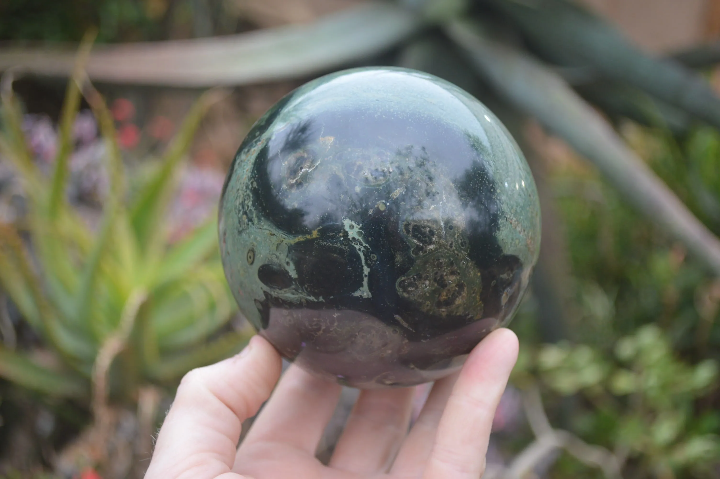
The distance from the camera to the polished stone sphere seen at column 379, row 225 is 0.288 metres.
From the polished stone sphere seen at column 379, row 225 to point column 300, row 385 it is 0.108 metres.
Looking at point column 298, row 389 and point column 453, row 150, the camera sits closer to point column 453, row 150.
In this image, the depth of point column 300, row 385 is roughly 0.367 metres.
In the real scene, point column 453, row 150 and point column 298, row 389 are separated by 0.131 metres, point to point.
